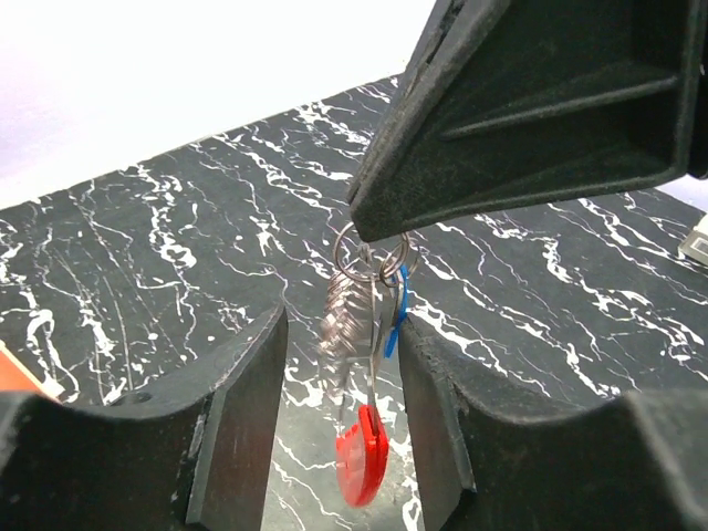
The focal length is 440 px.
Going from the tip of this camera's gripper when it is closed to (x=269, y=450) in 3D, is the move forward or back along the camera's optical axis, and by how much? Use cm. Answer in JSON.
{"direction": "back", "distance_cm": 2.4}

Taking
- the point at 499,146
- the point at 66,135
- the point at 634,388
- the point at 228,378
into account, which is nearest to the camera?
the point at 228,378

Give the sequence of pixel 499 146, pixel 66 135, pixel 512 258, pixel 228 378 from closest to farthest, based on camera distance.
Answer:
pixel 228 378
pixel 499 146
pixel 512 258
pixel 66 135

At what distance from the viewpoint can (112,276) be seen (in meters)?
0.409

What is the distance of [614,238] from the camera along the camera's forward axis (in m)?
0.490

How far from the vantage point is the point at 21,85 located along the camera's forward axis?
0.443m

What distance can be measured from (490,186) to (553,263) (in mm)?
384

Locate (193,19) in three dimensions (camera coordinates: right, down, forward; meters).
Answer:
(-0.184, -0.300, 0.517)

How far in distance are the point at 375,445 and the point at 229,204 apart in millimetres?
398

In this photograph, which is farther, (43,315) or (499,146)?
(43,315)

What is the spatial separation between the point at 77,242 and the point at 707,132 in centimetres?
49.0

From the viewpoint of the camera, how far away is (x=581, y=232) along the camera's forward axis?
1.616 feet

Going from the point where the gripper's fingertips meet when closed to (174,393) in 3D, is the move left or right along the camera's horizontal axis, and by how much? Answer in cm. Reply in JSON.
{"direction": "left", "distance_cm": 2.9}

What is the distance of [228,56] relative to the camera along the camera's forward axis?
57.3 cm

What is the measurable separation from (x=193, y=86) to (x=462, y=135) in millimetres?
550

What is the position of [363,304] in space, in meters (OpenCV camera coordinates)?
(0.006, 0.012, 0.145)

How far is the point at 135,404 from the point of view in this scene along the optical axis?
0.069 metres

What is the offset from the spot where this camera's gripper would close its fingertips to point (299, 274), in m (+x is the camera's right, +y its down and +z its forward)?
(-0.044, -0.013, 0.274)

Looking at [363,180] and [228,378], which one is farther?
[363,180]

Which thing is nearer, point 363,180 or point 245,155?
point 363,180

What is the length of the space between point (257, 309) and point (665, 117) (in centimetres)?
34.0

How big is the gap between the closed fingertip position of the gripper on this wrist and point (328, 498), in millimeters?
192

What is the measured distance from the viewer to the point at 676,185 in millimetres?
560

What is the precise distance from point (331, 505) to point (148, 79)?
1.662 ft

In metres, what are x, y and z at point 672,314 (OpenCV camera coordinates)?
(0.316, 0.045, 0.415)

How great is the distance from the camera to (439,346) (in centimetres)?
10.8

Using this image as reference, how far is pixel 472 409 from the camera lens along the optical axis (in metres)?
0.068
